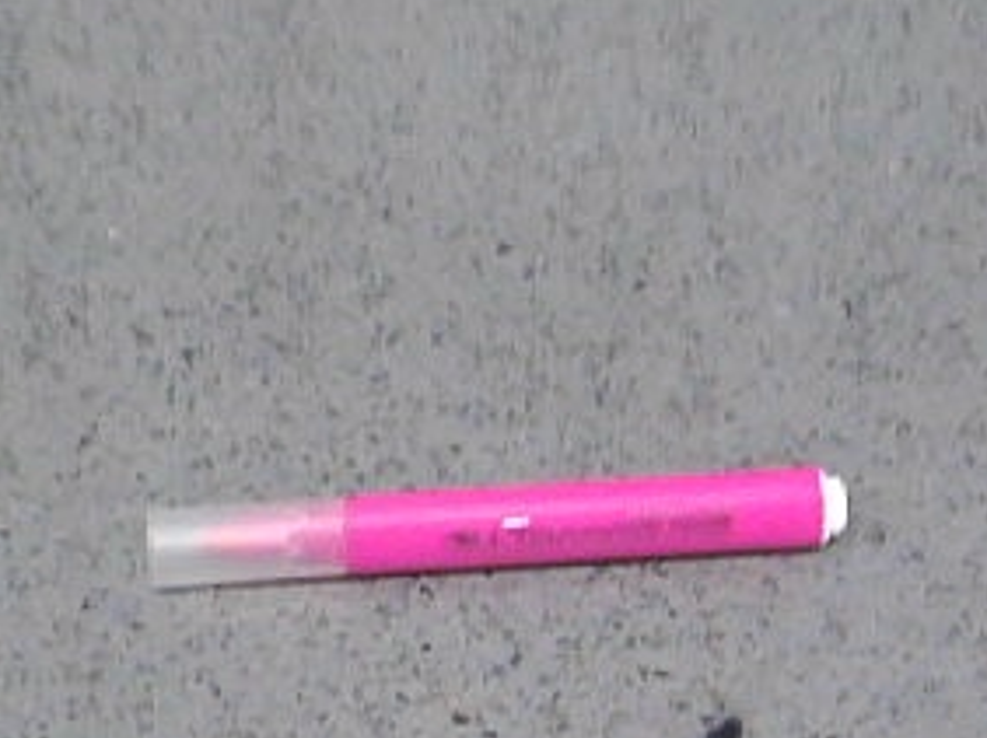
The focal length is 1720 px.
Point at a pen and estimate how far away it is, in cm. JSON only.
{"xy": [540, 522], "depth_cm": 32.4}
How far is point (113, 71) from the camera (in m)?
0.404
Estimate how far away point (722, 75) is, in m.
0.434
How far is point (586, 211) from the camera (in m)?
0.397
